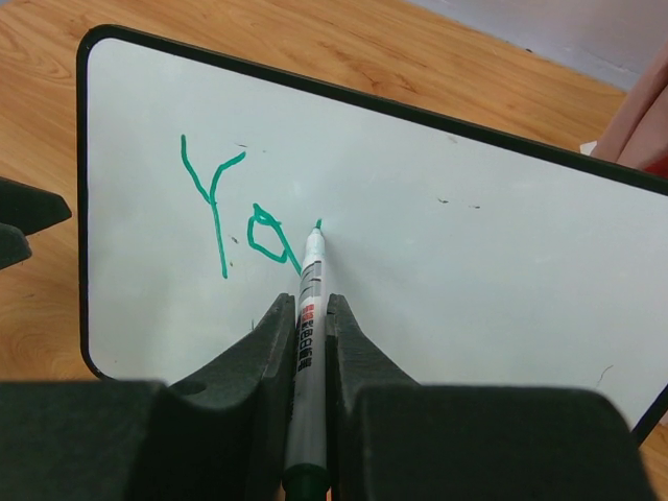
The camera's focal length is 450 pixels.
The z-distance from the camera to the spot at pixel (531, 336) is 7.6 inches.
The z-distance from the camera to the spot at pixel (440, 161) is 7.0 inches.
The z-distance from the camera to the spot at pixel (504, 136) is 6.7 inches.
The z-distance from the camera to the spot at pixel (500, 254) is 7.2 inches.
The z-distance from the camera to the spot at pixel (88, 338) is 10.8 inches.
The z-distance from the camera to the spot at pixel (527, 292) is 7.3 inches.
Relative to the camera, the spot at pixel (176, 356) sits at a depth of 10.2 inches.
The spot at pixel (527, 292) and the spot at pixel (531, 336) sit about 0.8 inches from each other.
